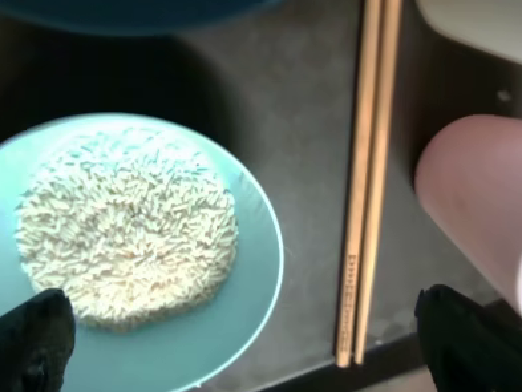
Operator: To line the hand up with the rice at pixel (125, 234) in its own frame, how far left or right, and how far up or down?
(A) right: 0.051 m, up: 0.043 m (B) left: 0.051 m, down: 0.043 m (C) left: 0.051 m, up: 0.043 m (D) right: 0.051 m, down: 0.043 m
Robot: B
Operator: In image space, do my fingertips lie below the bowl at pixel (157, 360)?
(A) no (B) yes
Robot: A
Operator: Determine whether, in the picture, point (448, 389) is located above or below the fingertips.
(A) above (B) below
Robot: B
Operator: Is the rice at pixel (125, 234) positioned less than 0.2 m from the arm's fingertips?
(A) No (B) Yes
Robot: B
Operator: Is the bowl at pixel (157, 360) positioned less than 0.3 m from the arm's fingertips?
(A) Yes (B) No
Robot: A
